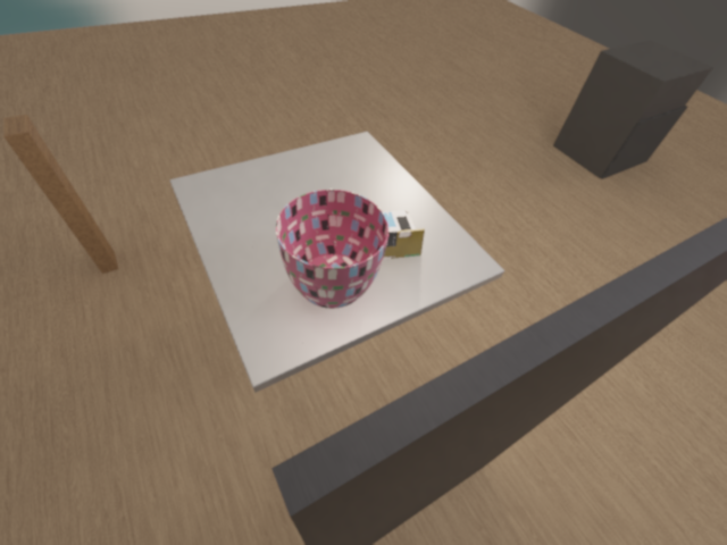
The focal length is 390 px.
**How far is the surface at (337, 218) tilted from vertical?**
around 7 degrees

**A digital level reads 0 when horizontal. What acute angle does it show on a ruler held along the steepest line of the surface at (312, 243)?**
around 72 degrees

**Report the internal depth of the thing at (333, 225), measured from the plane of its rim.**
around 0.182 meters

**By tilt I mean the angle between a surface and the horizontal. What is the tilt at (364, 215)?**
around 87 degrees

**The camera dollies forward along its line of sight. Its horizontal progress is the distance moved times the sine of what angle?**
around 39 degrees

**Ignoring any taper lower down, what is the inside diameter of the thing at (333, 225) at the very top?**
around 0.227 meters

